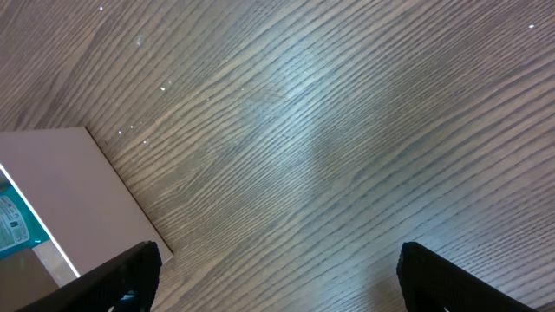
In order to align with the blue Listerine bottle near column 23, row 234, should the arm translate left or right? left
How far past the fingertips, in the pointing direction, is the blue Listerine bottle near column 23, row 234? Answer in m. 0.172 metres
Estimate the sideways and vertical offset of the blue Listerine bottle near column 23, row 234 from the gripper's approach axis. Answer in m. left 0.282 metres / down 0.139 metres
